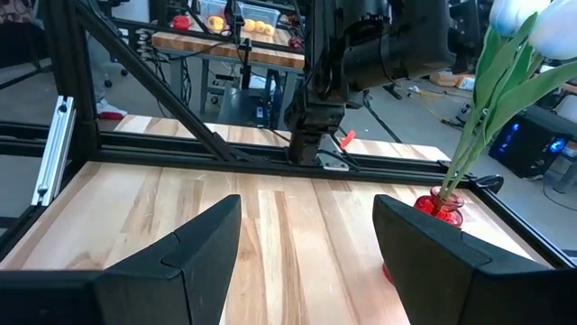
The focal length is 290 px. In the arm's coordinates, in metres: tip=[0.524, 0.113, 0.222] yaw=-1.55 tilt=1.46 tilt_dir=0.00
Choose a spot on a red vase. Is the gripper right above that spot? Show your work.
Red vase: at (439, 206)
Going straight down, the gripper lands: below the image
Gap right in the image ≈ 0.171 m
Gap up in the image ≈ 0.170 m
Image right, in the arm's axes = (cos(yaw), sin(yaw)) = (cos(-1.55), sin(-1.55)) = (0.021, -1.000)
Image up, in the arm's axes = (-sin(yaw), cos(yaw)) = (1.000, 0.021)
Move = gap right · image right + gap up · image up = 0.171 · (0.021, -1.000) + 0.170 · (1.000, 0.021) = (0.174, -0.167) m
New position = tip + move = (0.524, 0.113) + (0.174, -0.167) = (0.698, -0.054) m
Length of the move = √(0.174² + (-0.167)²) = 0.241 m
Lined up (within 0.02 m)? 0.241 ≥ 0.02, so no
